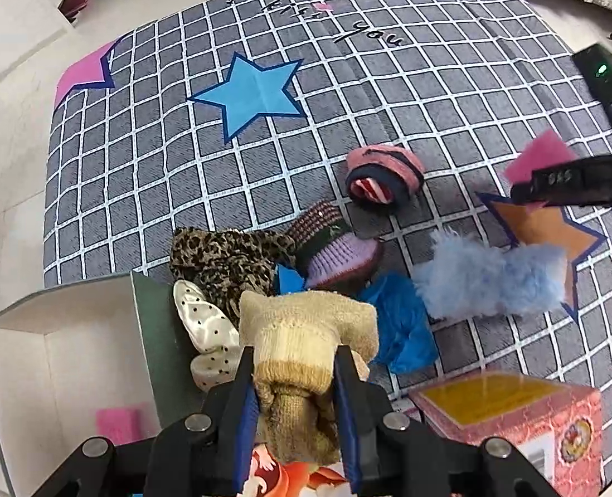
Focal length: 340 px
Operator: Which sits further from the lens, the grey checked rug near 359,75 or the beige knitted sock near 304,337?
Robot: The grey checked rug.
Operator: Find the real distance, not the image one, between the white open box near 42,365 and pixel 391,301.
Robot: Approx. 35.9 centimeters.
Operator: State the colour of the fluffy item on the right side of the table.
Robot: The fluffy item is light blue.
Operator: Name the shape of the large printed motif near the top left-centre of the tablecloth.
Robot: The motif is a five-pointed star.
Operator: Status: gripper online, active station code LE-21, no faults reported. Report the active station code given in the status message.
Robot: The active station code is LE-21.
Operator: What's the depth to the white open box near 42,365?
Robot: Approx. 27.2 centimeters.
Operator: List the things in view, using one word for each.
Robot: Sock, box, cloth, scrunchie, gripper
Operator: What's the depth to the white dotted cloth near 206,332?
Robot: Approx. 21.7 centimeters.
